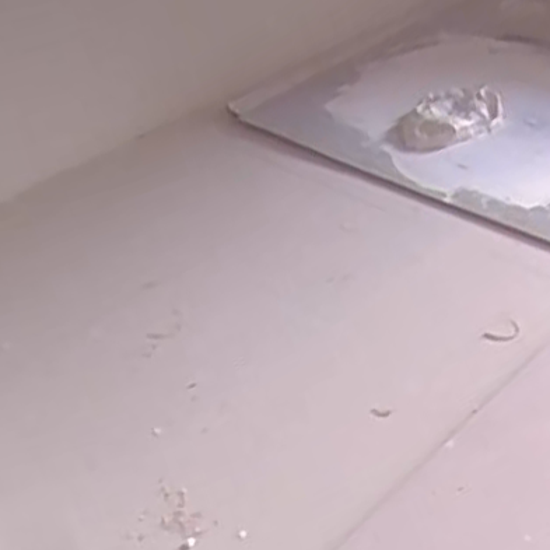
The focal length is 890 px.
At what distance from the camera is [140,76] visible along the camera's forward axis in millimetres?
1022

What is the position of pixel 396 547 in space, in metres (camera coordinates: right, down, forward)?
(0.083, 0.186, 0.588)

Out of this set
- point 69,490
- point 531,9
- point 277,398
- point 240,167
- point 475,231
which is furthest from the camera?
point 531,9

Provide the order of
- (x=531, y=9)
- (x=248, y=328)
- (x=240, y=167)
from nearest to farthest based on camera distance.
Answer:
(x=248, y=328)
(x=240, y=167)
(x=531, y=9)

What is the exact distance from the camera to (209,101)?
1.179 meters

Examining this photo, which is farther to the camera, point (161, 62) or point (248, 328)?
point (161, 62)

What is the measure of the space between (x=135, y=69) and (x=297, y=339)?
37.9 cm

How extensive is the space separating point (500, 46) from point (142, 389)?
76.8cm

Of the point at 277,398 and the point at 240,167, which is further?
the point at 240,167

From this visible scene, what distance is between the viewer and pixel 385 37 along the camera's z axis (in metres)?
1.340

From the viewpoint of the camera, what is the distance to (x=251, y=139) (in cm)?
112.4

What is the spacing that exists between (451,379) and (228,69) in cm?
57.9

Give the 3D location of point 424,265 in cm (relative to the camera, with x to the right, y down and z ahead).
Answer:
(15.0, -0.9, 88.8)

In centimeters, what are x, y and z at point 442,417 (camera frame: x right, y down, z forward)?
(13.4, 11.4, 69.8)

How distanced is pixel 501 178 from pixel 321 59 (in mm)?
392

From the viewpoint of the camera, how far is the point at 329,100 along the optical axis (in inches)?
47.25

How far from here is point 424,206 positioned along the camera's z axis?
3.211 ft

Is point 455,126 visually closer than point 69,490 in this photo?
No

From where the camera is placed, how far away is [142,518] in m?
0.647

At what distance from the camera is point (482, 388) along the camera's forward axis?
721mm

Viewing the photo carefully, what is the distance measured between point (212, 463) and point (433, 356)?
0.720ft

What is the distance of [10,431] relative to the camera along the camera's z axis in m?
0.733

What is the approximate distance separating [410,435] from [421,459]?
0.112ft
